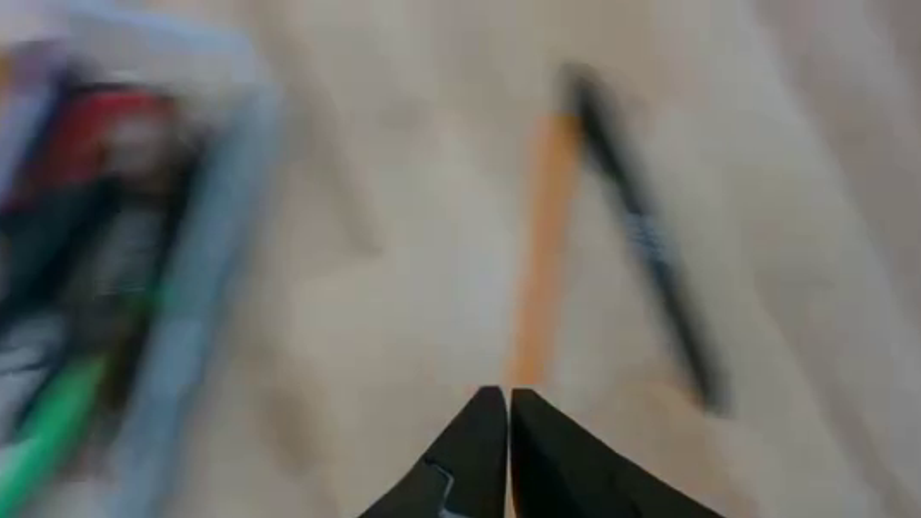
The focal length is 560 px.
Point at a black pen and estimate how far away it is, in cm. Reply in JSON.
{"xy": [601, 131], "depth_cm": 21.9}
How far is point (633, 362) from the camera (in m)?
0.212
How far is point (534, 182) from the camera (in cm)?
21.7
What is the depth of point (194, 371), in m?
0.209
